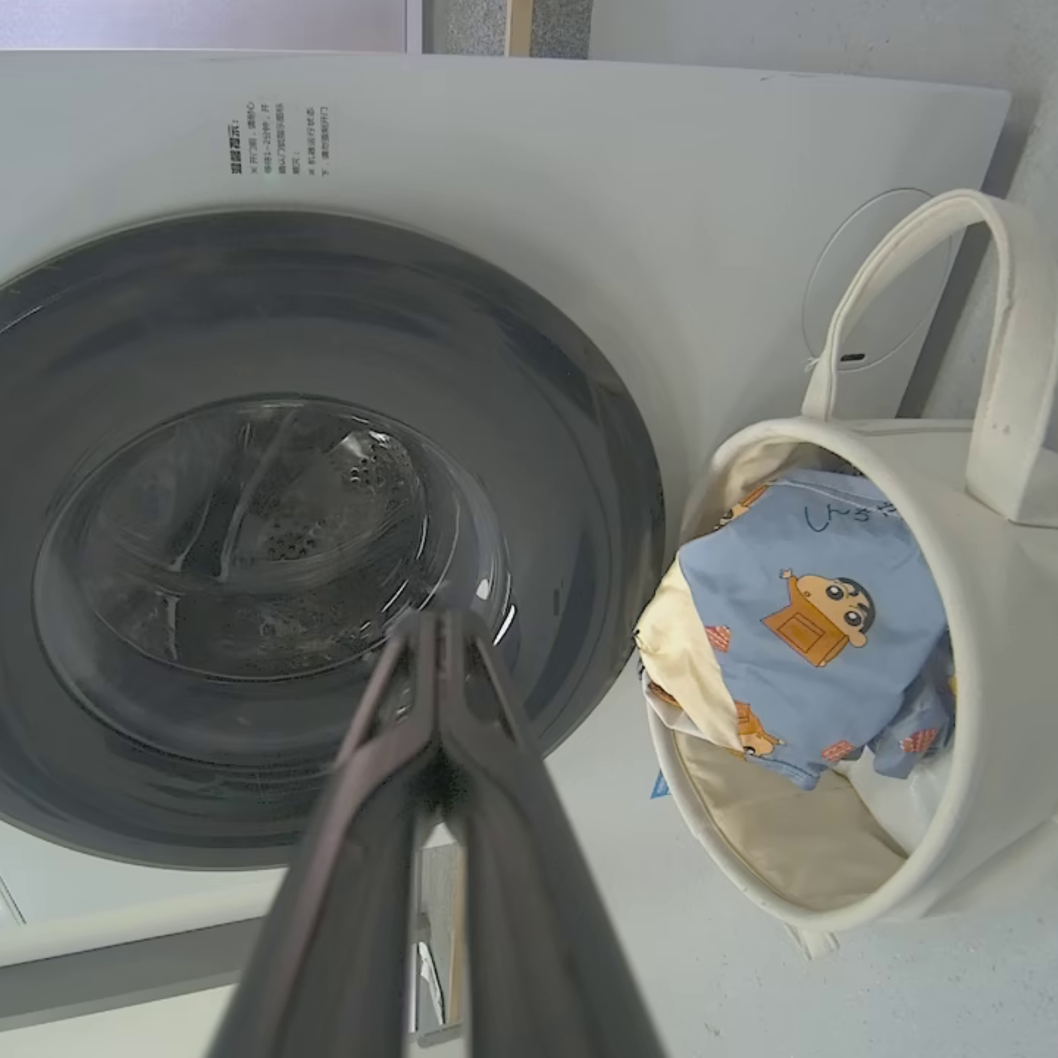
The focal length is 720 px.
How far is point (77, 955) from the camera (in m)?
1.678
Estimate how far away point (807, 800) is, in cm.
49.6
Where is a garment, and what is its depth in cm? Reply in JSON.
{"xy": [807, 578], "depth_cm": 39.1}
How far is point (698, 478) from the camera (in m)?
0.494
